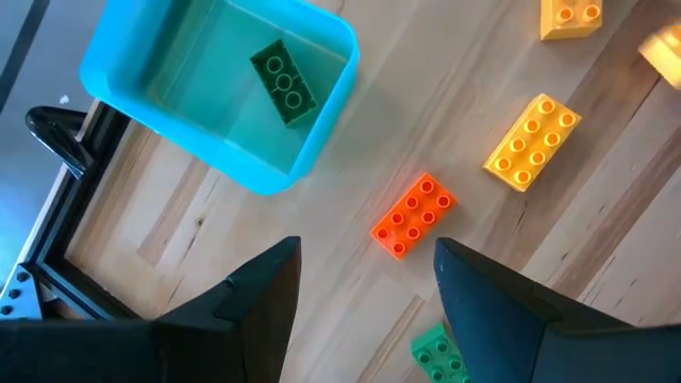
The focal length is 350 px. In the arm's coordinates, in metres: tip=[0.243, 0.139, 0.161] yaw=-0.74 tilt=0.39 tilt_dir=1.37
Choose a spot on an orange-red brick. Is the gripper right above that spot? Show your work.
Orange-red brick: pixel (413, 216)
Going straight down, the gripper lands at: (399, 217)
Gap right in the image ~ 0.010 m
Gap up in the image ~ 0.001 m
Image right, in the arm's axes = (cos(yaw), sin(yaw)) = (cos(-0.74), sin(-0.74)) = (0.738, -0.674)
Image up, in the arm's axes = (-sin(yaw), cos(yaw)) = (0.674, 0.738)
Move = gap right * image right + gap up * image up = 0.010 * (0.738, -0.674) + 0.001 * (0.674, 0.738) = (0.008, -0.006) m
Goal = tip + move = (0.243, 0.139) + (0.008, -0.006) = (0.251, 0.133) m
Distance to move = sqrt(0.008**2 + (-0.006)**2) = 0.010 m
Lined up (within 0.02 m)? 0.010 < 0.02, so yes
